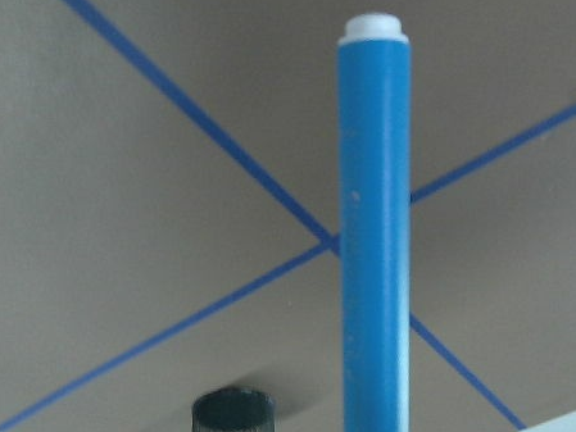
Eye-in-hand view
The distance of the surface at <545, 166> from the surface at <412, 371> is about 25.4 centimeters.
Behind the surface at <385, 178>, at a greater camera distance, sits the surface at <412, 371>, by 44.1 centimeters.
Between the surface at <545, 166> and the surface at <548, 386>, the lens is nearest to the surface at <545, 166>.
Along the camera's viewing axis, the surface at <252, 66> is 34.9 centimeters out.
